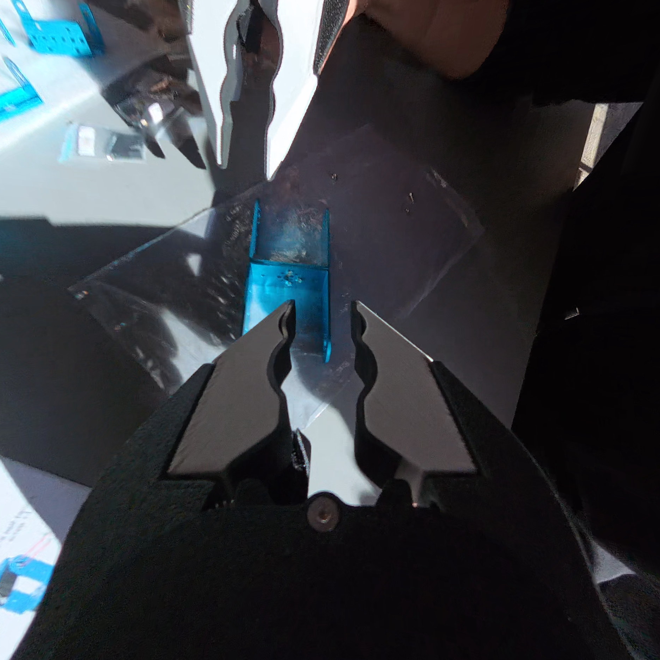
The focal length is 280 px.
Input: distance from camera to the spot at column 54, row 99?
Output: Seen from the camera, the spot at column 54, row 99 lies at a depth of 0.242 m.
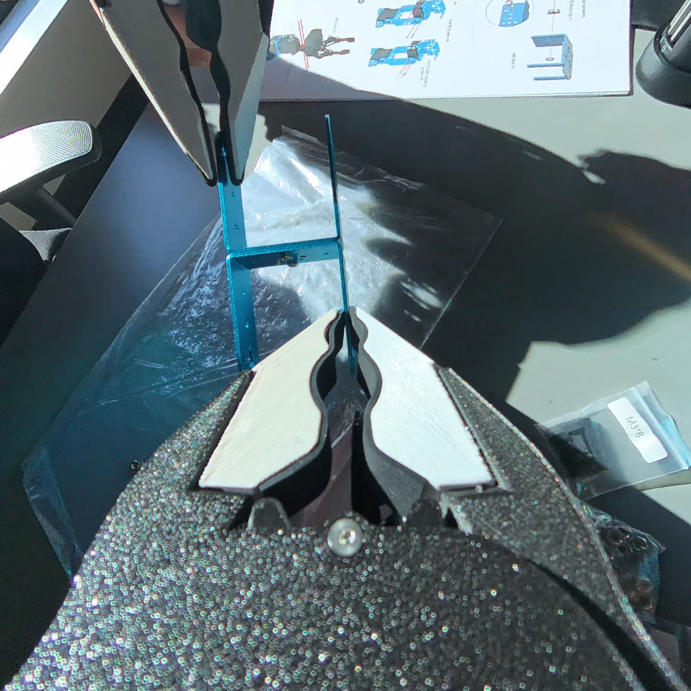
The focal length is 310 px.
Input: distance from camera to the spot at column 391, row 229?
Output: Seen from the camera, the spot at column 391, row 229 lies at a depth of 0.203 m.
